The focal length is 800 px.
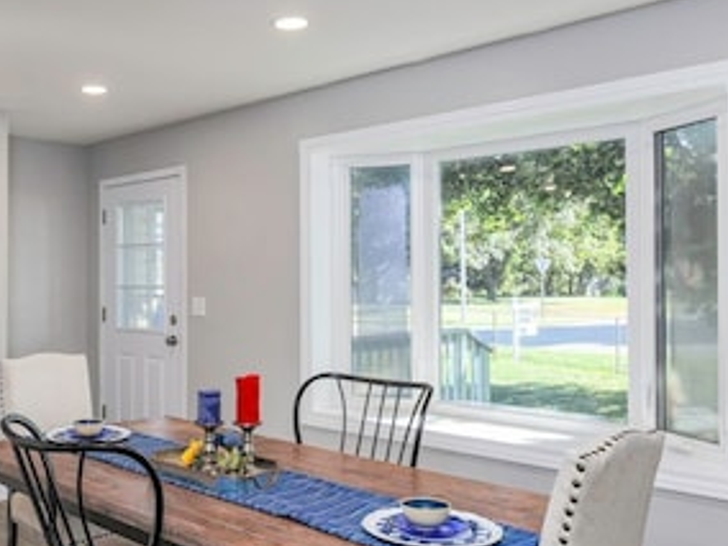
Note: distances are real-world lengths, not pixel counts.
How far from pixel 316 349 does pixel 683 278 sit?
5.87 feet

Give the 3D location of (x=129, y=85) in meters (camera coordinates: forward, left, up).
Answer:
(4.02, 1.23, 0.98)

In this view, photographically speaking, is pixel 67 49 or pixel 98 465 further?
pixel 67 49

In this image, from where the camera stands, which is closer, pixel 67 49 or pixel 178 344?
pixel 67 49

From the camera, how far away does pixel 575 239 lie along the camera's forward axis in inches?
147

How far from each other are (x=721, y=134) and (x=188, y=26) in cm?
203

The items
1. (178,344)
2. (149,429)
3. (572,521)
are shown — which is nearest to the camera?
(572,521)

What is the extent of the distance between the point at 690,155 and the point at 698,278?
18.6 inches

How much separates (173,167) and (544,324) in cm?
250

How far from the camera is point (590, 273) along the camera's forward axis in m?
3.68

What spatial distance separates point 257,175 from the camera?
4542mm

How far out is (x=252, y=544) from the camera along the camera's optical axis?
6.02ft

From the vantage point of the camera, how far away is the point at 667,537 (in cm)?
319

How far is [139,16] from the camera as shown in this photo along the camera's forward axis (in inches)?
117

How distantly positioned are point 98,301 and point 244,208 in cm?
171

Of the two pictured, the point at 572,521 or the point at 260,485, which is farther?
the point at 260,485

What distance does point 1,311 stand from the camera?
175 inches

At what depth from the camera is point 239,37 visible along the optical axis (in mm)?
3302

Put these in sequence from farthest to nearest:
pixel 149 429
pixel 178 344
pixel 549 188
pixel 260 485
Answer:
pixel 178 344
pixel 549 188
pixel 149 429
pixel 260 485

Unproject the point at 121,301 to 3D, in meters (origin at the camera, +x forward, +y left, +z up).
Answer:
(5.48, 1.73, -0.20)

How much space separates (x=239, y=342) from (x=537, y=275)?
1726 millimetres

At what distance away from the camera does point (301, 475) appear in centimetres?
248

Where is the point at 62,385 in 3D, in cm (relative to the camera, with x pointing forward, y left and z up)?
(329, 131, -49)
